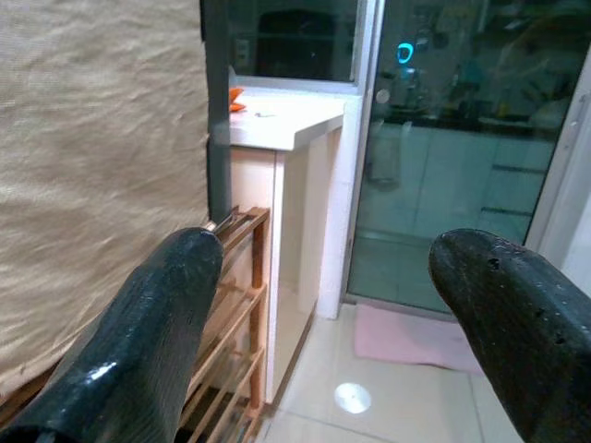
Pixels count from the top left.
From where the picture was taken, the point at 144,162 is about 379 millimetres away.
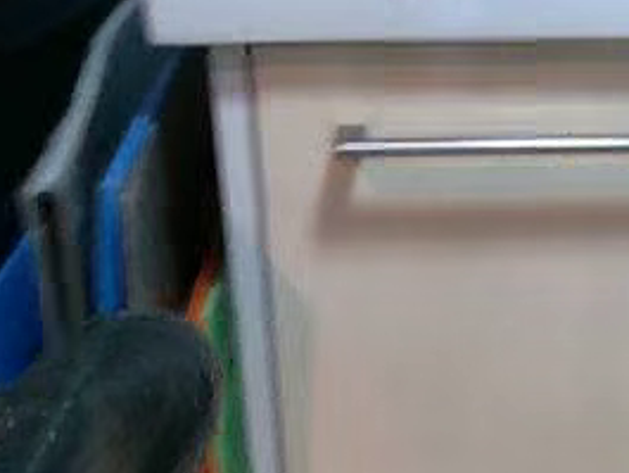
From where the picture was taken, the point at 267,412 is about 598 millimetres away.
